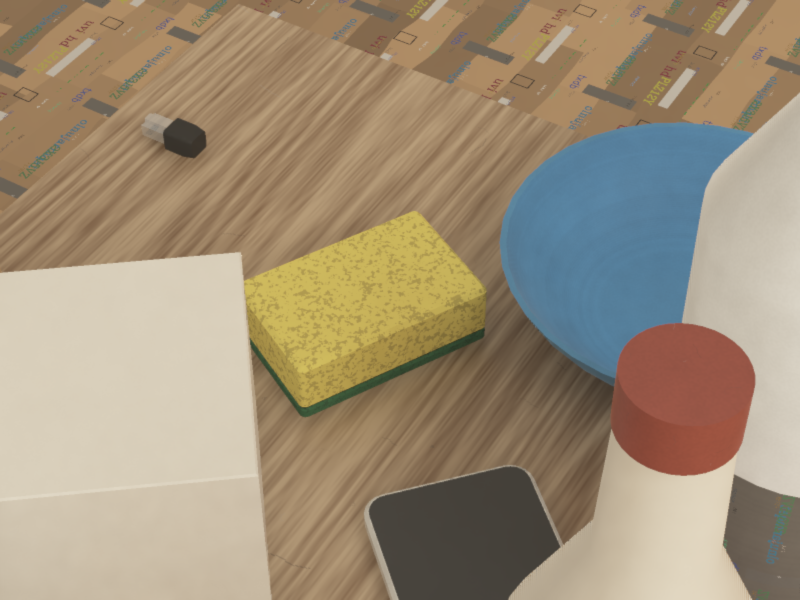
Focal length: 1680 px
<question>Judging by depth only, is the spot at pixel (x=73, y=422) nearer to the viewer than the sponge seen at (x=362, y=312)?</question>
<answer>Yes.</answer>
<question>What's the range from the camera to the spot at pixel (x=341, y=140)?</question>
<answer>88.0 cm.</answer>
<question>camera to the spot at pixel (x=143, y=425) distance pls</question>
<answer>62.3 cm.</answer>
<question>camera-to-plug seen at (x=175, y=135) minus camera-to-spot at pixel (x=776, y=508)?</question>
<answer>33.3 cm.</answer>
